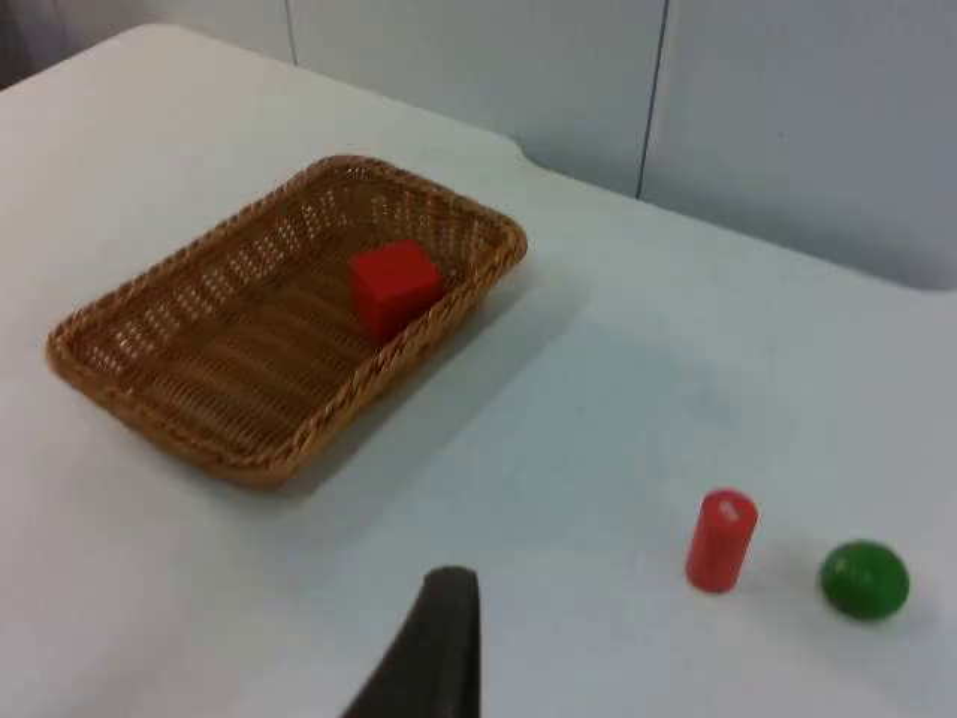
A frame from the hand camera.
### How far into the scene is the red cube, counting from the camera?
About 24.0 inches.

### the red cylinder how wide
About 1.1 inches.

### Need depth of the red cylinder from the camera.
About 18.8 inches.

